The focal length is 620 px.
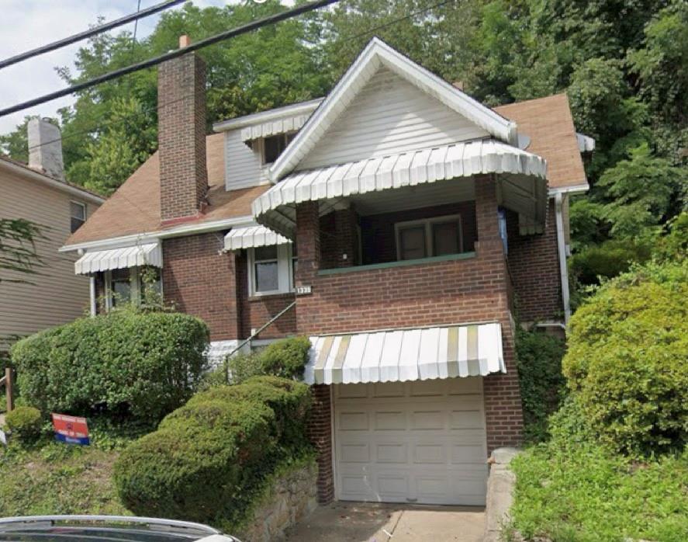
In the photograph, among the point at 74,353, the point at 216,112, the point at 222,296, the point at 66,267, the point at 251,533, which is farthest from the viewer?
the point at 216,112

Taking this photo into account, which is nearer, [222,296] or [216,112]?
[222,296]

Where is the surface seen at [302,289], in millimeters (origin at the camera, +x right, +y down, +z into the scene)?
(-706, 313, 10641)

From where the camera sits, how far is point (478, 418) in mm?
9922

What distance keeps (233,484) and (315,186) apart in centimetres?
491

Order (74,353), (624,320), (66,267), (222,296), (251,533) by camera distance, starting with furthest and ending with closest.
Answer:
(66,267) > (222,296) > (74,353) > (624,320) > (251,533)

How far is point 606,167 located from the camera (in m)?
22.8

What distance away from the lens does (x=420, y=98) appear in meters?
10.6

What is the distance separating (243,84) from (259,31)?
3.38 m

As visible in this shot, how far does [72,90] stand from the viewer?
6.77 meters

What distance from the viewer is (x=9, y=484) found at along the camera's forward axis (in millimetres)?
9297

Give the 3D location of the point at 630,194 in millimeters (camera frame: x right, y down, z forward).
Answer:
(8808, -2351, 19078)

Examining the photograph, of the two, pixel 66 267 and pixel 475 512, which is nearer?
pixel 475 512

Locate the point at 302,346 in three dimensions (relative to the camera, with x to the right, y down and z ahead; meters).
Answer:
(-0.66, 1.21, 9.90)

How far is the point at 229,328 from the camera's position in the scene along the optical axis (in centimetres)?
1423

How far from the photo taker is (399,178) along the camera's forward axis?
958 centimetres

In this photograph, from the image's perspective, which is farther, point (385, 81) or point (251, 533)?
point (385, 81)

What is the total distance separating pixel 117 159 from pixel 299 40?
1228cm

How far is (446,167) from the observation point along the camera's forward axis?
938 centimetres

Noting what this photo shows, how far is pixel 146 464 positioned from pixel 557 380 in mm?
6317

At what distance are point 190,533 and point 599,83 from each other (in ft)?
73.3

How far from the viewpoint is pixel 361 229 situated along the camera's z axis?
13.6m

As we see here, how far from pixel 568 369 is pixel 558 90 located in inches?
735
